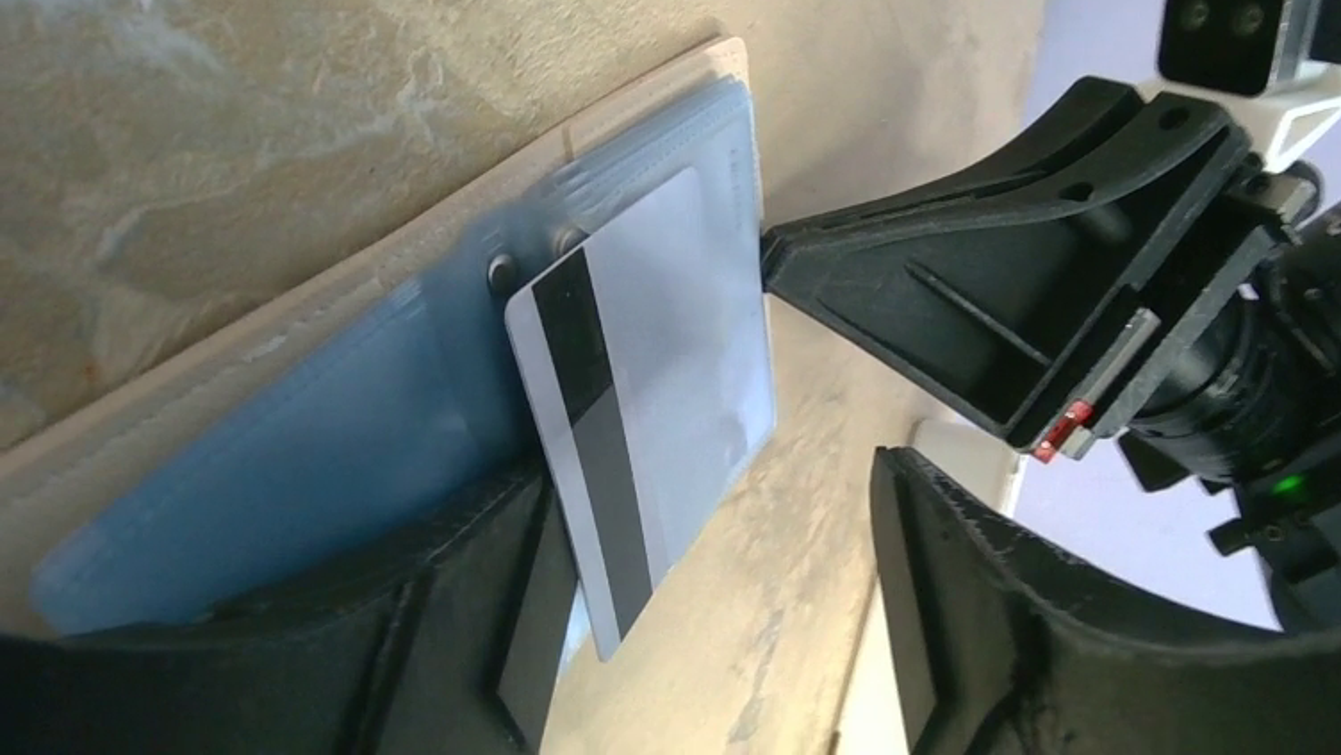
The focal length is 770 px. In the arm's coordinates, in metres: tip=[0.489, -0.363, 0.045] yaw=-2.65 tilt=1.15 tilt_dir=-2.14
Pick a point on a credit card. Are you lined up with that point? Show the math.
Credit card: pixel (664, 372)
Where the gripper would land if lowered vertically: (650, 435)
Error right in the picture ≈ 0.005 m
Error up in the picture ≈ 0.012 m
Picture right, in the arm's axes = (cos(yaw), sin(yaw)) = (cos(-2.65), sin(-2.65)) = (-0.882, -0.472)
Picture up, in the arm's axes = (-sin(yaw), cos(yaw)) = (0.472, -0.882)
Move = error right · picture right + error up · picture up = 0.005 · (-0.882, -0.472) + 0.012 · (0.472, -0.882) = (0.001, -0.013) m
New position = tip + move = (0.489, -0.363) + (0.001, -0.013) = (0.490, -0.376) m
Length of the move = √(0.001² + (-0.013)²) = 0.013 m
Lined up (within 0.02 m)? 0.013 < 0.02, so yes
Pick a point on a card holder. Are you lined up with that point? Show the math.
Card holder: pixel (339, 425)
Where the gripper would land if lowered vertically: (650, 435)
Error right in the picture ≈ -0.056 m
Error up in the picture ≈ 0.027 m
Picture right, in the arm's axes = (cos(yaw), sin(yaw)) = (cos(-2.65), sin(-2.65)) = (-0.882, -0.472)
Picture up, in the arm's axes = (-sin(yaw), cos(yaw)) = (0.472, -0.882)
Move = error right · picture right + error up · picture up = -0.056 · (-0.882, -0.472) + 0.027 · (0.472, -0.882) = (0.062, 0.003) m
New position = tip + move = (0.489, -0.363) + (0.062, 0.003) = (0.551, -0.360) m
Length of the move = √(0.062² + 0.003²) = 0.062 m
Lined up (within 0.02 m)? 0.062 ≥ 0.02, so no
